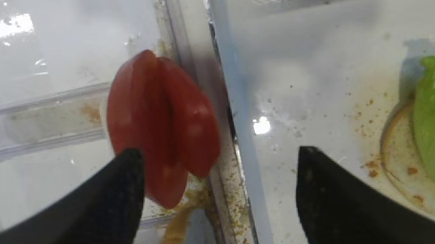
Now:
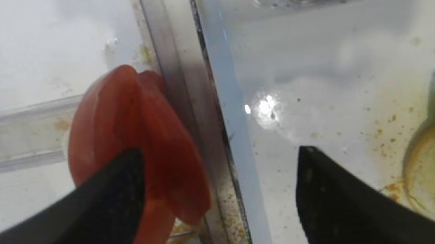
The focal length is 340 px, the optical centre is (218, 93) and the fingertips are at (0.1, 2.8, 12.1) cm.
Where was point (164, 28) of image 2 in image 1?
[179, 25]
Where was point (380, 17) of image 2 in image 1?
[357, 15]
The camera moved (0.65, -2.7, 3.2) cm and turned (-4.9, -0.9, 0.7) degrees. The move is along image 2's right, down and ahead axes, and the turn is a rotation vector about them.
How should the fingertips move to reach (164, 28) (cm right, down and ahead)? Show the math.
Same point in image 1: (179, 25)
Lens distortion: small
Without the rotation = (179, 25) rotated by (4.9, 0.9, -0.7) degrees = (183, -5)
Disparity in y = -5 - 28 = -33 px
Pixels from centre = -5 - 93 = -98 px
Depth = (focal length * move down - pixels from centre * move ahead) / disparity = (340 * (-2.7) - (-98) * 3.2) / (-33) = (-918 - (-313.6)) / (-33) = -604.4 / (-33) = 18.3 cm
Right of the camera = (x - centre x) * depth / focal length = (164 - 218) * 18.3 / 340 = -2.9 cm
Down from the camera = (y - centre y) * depth / focal length = (28 - 93) * 18.3 / 340 = -3.5 cm
Offset = (right, down, depth) - fingertips = (-2.9, -3.5, 18.3) - (0.1, 2.8, 12.1) = (-3.0, -6.3, 6.2) cm
Between the fingers? no
